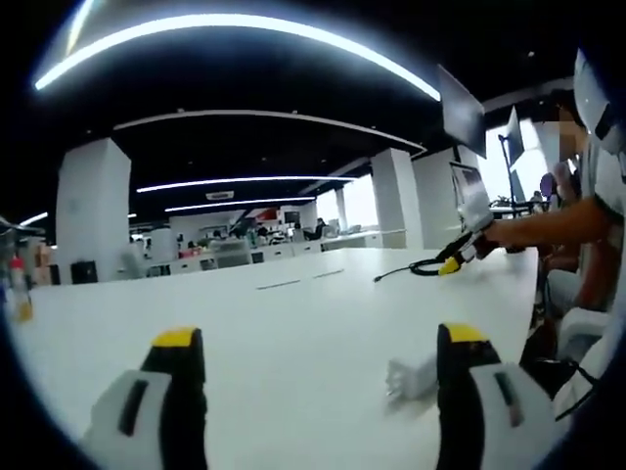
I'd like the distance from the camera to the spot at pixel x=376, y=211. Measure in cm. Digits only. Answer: 544
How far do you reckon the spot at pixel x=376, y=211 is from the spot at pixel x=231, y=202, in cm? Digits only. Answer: 429
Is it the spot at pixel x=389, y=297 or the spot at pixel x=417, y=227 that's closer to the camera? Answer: spot at pixel x=389, y=297
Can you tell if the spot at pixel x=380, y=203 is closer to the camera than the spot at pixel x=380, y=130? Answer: no
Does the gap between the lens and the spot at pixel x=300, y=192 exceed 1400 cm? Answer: no
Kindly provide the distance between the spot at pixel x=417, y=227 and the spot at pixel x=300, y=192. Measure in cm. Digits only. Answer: 369
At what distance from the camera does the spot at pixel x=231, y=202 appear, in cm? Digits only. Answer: 592
